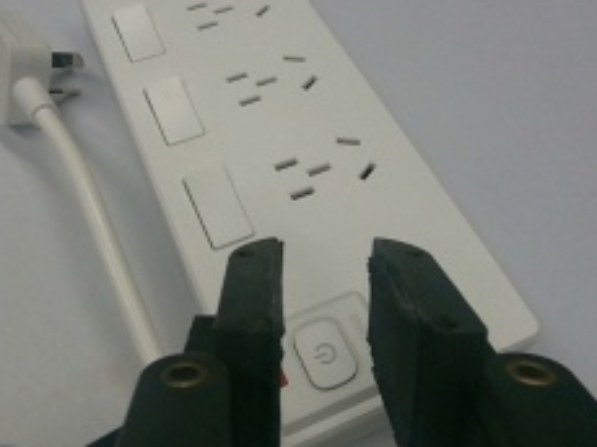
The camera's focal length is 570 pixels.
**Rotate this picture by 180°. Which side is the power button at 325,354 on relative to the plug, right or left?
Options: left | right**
left

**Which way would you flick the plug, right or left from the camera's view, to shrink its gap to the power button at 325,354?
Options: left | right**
right

